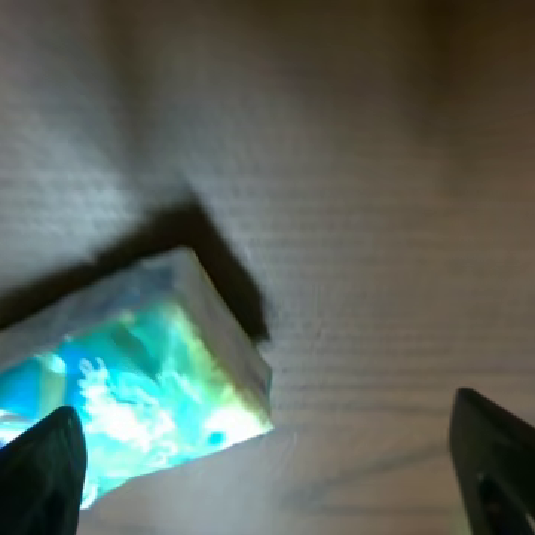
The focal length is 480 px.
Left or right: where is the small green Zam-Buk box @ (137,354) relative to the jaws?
Left
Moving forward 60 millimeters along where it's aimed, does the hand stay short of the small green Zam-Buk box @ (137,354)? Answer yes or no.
No
